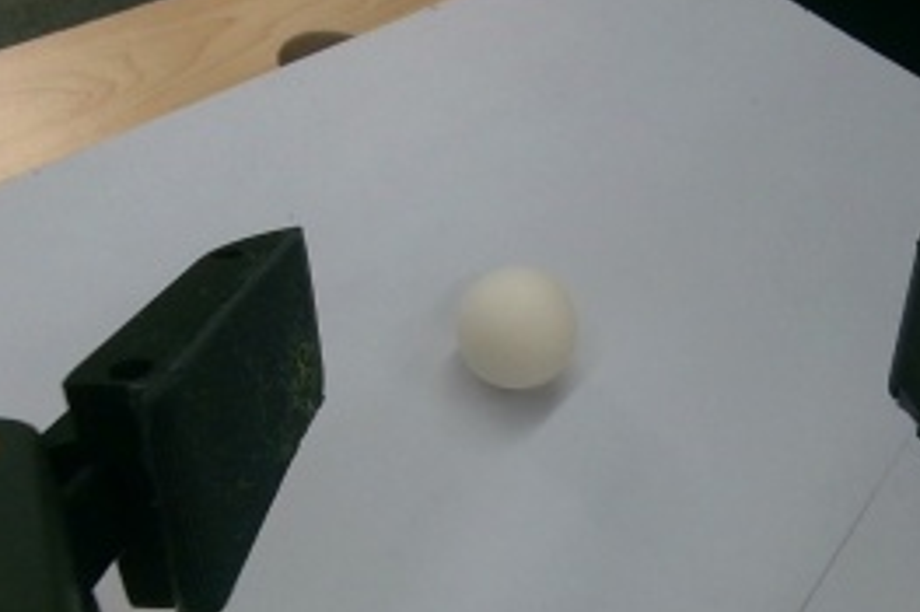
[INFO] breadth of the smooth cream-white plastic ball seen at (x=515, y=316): 3.7 centimeters
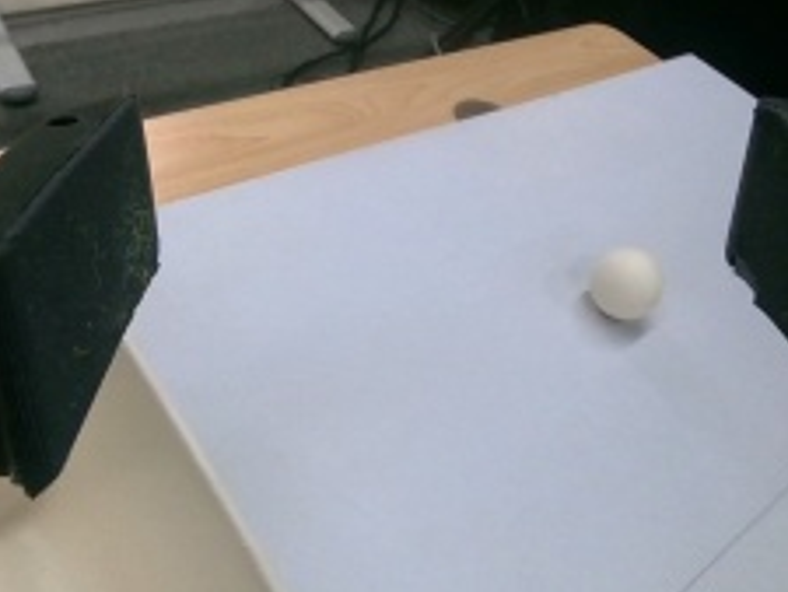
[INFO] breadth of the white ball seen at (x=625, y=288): 3.7 centimeters
